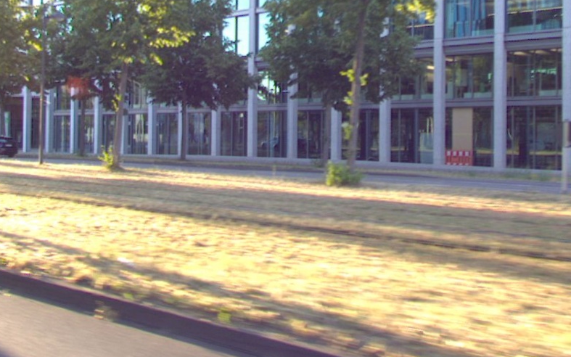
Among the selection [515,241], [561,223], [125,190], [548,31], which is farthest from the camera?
[548,31]

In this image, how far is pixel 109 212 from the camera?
12600 mm

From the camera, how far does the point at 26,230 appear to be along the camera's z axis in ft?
31.5

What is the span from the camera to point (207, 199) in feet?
48.4

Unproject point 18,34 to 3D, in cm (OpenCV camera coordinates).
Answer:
(-1137, -594, 3005)

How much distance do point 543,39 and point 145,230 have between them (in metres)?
34.1

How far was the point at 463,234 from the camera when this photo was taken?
10067mm

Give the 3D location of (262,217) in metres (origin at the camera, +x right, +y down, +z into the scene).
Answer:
(-0.38, 0.60, 11.79)

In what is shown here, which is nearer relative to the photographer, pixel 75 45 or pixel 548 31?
pixel 548 31

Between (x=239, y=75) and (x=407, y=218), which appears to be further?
(x=239, y=75)

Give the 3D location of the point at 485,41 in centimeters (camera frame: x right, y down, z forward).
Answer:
(1133, -759, 4123)

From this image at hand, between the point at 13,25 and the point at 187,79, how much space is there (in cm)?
1202

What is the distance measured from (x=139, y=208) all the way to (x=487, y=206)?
6.82 metres

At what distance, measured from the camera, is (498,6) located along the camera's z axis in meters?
40.5

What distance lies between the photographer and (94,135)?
64431mm

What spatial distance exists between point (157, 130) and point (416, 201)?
4865 cm

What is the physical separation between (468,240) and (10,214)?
7536 millimetres

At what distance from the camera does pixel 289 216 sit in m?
12.1

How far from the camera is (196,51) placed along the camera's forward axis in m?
39.8

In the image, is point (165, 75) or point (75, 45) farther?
point (75, 45)

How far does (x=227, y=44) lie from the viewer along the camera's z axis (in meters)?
41.7

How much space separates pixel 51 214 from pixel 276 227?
4.14 m

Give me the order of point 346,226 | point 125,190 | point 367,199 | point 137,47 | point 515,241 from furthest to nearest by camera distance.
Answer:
point 137,47 > point 125,190 > point 367,199 > point 346,226 > point 515,241
